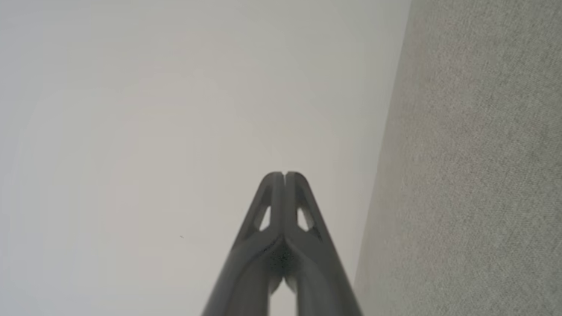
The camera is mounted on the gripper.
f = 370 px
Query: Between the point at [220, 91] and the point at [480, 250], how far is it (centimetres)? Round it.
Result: Approximately 42 cm
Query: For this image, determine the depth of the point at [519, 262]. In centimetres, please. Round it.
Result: Approximately 19 cm
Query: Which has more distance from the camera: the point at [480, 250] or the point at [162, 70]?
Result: The point at [162, 70]
